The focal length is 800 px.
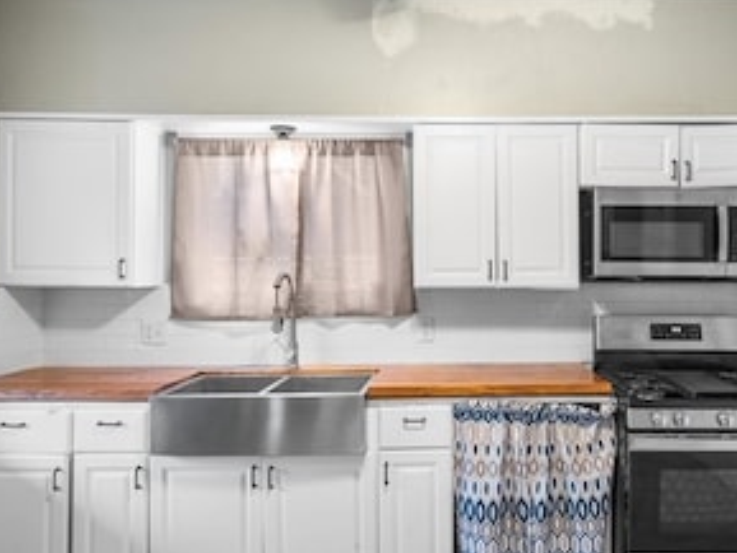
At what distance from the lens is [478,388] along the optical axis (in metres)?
3.05

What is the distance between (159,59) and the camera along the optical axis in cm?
366

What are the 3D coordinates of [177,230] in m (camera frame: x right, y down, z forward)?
(-0.84, -0.20, 3.79)

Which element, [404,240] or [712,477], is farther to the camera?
[404,240]

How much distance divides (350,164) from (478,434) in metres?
1.40

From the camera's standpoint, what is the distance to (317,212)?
3.71 m

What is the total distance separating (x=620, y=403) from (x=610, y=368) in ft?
1.58

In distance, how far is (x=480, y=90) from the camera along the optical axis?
3505mm

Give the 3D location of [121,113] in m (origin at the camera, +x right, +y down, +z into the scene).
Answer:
(-1.04, -0.70, 3.65)

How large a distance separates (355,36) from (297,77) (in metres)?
0.31

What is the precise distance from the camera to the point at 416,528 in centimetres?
309

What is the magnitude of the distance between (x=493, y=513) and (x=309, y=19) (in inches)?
88.1

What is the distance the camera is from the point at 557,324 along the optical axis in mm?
3611

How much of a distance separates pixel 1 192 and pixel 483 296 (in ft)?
6.89

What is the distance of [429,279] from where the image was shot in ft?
11.3

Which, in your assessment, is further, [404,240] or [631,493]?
[404,240]

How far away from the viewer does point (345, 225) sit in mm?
3702

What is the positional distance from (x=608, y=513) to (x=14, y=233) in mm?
2693

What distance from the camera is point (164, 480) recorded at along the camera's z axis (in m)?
3.16

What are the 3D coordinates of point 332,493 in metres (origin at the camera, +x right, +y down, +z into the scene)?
(-0.12, 0.84, 3.12)

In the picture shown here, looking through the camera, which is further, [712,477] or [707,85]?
[707,85]
